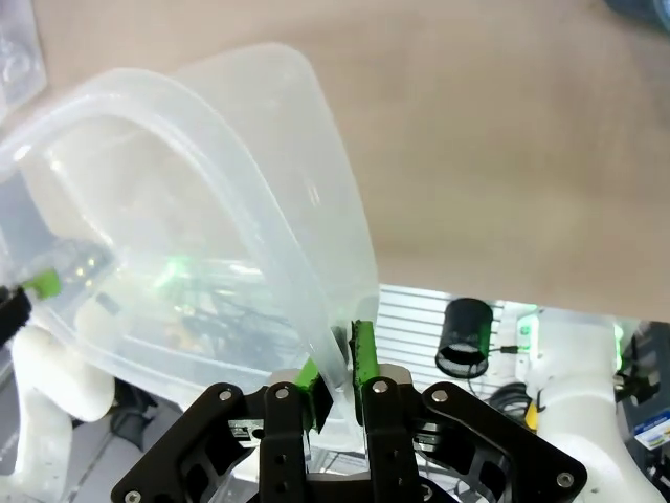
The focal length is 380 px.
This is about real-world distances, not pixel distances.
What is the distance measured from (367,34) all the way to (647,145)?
24.3cm

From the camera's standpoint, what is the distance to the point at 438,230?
345mm

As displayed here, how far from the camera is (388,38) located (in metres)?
0.254

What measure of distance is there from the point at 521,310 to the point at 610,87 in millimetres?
370

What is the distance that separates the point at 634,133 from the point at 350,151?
248 millimetres

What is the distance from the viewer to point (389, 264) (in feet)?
1.286

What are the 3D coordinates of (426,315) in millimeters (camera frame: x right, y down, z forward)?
(150, 93, 609)

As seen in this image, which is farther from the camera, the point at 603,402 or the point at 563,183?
the point at 603,402

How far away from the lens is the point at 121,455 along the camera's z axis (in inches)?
107.44

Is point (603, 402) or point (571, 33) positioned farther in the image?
point (603, 402)

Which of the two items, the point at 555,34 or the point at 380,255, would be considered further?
the point at 380,255

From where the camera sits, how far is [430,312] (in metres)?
0.603

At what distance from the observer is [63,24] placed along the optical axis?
32.8 centimetres

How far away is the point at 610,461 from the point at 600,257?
227 mm

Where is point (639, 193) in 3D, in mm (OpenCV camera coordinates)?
(258, -56, 246)

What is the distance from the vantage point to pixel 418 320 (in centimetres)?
62.0

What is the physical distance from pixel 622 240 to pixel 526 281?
10.7cm

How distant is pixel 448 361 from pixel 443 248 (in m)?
0.246

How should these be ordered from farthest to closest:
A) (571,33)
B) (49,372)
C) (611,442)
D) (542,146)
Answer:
(49,372)
(611,442)
(542,146)
(571,33)

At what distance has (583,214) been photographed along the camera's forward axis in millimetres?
279

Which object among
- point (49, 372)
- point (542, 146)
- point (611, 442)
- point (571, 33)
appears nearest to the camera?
point (571, 33)

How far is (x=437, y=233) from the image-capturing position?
348 mm

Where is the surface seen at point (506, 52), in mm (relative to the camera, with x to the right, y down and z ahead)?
(125, -151, 229)
